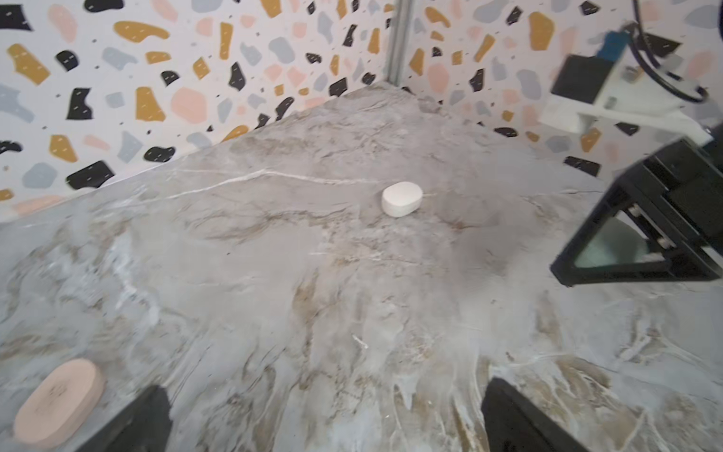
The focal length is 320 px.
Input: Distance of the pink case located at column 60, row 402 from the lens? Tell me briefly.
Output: 22.0 centimeters from the camera.
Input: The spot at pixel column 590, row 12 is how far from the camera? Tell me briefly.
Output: Looks like 54.9 centimeters.
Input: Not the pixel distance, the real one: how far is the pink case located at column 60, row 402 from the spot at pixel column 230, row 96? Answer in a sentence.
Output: I get 46.0 centimeters.
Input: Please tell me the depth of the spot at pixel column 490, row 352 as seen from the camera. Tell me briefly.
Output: 33.1 centimeters or so.
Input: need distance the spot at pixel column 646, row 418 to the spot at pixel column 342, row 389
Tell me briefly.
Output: Somewhere around 26.7 centimeters.
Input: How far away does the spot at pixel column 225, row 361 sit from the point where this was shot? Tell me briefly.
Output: Somewhere near 28.6 centimeters.
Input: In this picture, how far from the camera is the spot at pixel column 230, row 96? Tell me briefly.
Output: Estimated at 53.1 centimeters.
